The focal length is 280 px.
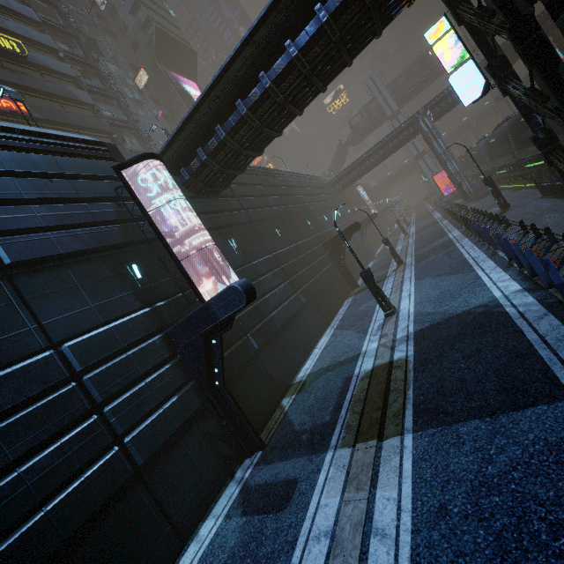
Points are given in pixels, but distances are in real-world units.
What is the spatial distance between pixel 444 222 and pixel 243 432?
95.6ft

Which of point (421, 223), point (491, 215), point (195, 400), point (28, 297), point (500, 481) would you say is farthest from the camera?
point (421, 223)

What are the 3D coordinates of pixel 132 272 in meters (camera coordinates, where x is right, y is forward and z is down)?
(-5.11, 9.64, -0.32)

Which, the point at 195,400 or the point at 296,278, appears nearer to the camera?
the point at 195,400

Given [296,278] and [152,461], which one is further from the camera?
[296,278]

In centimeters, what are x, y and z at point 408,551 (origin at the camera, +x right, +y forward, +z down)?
(184, 410, 391)

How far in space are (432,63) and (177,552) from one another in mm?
69481

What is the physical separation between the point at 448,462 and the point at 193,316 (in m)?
6.91

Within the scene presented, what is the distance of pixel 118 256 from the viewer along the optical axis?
9578 millimetres

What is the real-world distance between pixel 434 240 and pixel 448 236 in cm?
183

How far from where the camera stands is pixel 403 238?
37.8 meters

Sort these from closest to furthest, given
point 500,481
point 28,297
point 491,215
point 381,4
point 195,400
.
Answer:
point 500,481, point 28,297, point 195,400, point 381,4, point 491,215

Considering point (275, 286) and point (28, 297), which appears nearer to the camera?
point (28, 297)

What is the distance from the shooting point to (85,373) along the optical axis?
7.27 metres

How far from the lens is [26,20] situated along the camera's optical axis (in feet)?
82.7

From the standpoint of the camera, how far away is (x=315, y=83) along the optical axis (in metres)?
11.1

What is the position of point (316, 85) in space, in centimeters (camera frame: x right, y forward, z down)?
(140, 1136, -790)

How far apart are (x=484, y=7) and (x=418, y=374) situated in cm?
1124

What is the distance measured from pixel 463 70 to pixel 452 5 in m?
2.12

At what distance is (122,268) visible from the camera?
9500 millimetres

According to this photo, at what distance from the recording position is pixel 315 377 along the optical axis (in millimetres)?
12016

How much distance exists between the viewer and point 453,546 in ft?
12.6

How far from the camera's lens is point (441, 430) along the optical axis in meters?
5.68
